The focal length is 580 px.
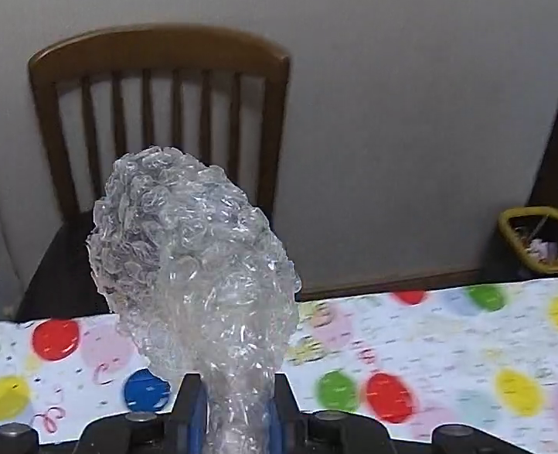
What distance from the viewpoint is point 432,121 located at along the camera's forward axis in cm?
123.7

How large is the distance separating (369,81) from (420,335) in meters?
0.761

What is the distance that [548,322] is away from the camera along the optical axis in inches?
19.82

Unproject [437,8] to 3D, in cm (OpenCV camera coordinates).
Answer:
(32.0, -43.2, 106.5)

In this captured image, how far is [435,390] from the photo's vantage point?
17.31 inches

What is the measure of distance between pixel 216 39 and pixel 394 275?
0.841 m

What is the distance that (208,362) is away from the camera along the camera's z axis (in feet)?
0.457

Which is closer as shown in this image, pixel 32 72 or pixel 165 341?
pixel 165 341

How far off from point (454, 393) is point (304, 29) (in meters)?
0.780

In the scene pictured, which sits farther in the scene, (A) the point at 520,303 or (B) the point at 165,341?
(A) the point at 520,303

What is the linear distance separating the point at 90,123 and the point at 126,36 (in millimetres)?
188

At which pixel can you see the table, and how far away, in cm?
(509, 353), 47.3 cm

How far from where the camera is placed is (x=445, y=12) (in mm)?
1076

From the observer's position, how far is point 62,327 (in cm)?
46.1

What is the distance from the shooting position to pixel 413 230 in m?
1.433

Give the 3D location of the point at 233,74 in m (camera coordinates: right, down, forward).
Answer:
(-0.076, -0.266, 0.986)

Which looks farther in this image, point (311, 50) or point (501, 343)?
point (311, 50)

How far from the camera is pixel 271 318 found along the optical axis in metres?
0.148
